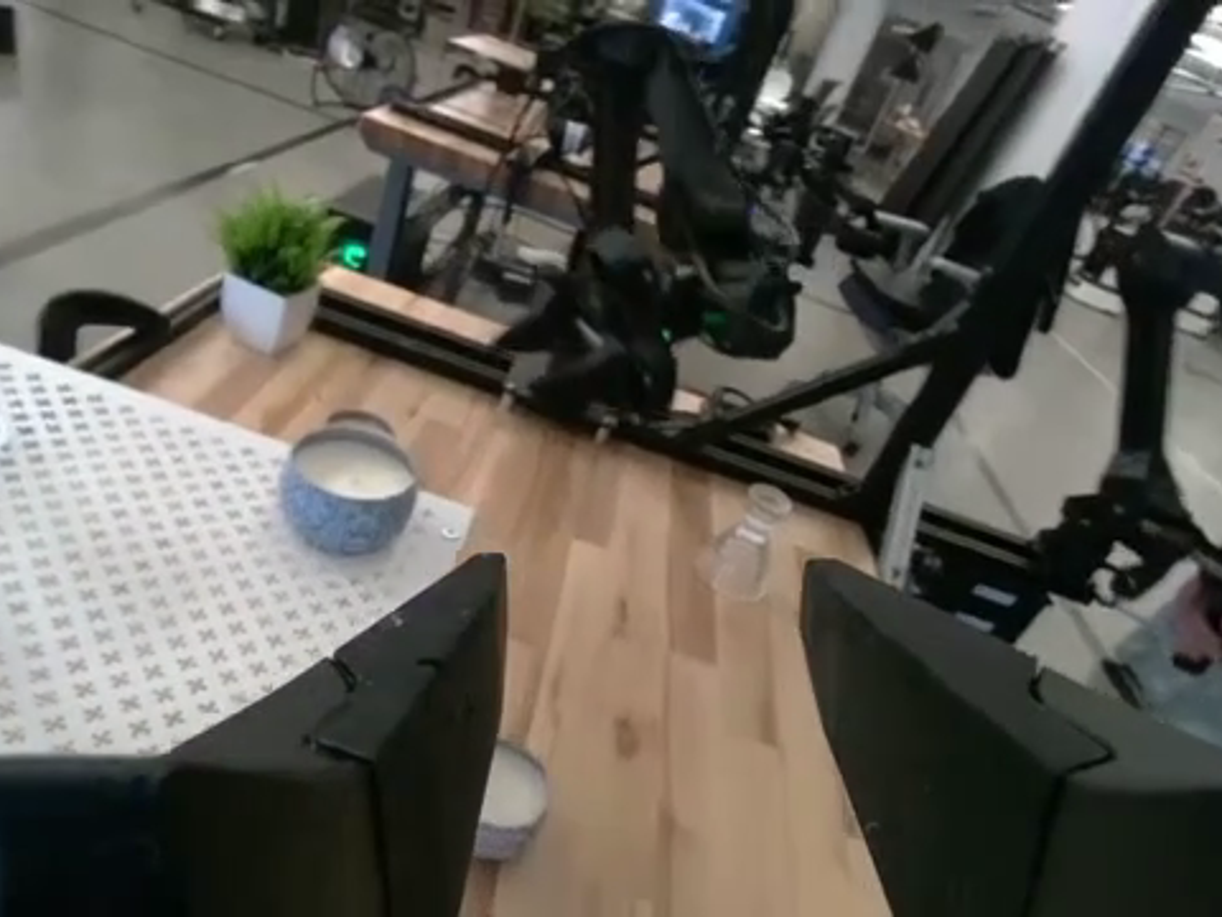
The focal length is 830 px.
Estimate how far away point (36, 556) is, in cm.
32.5
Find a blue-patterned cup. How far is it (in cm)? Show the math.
Location: (350, 487)
Endpoints: (309, 434), (387, 544)
Size in pixels = sqrt((387 - 309)^2 + (544 - 434)^2) = 135 px
Real size: about 6.6 cm
Distance = focal length * real size / size in pixels = 830 * 6.6 / 135 = 40.6 cm
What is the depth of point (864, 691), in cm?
8.7
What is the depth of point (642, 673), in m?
0.612
